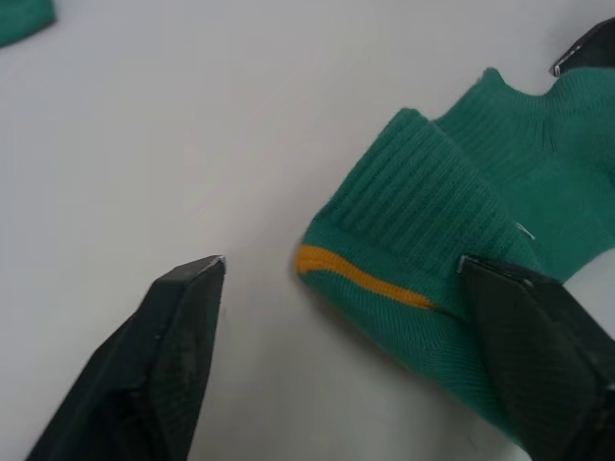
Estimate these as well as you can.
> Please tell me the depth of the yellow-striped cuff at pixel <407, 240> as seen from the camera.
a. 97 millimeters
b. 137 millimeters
a.
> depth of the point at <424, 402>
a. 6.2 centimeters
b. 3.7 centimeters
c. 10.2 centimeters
c.
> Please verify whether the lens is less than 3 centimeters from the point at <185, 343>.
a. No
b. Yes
a.
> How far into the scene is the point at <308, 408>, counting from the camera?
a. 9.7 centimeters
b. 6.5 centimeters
a.
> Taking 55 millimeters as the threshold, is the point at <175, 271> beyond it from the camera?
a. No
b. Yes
b.
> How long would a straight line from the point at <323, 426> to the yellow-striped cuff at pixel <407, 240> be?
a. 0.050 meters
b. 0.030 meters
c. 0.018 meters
a.
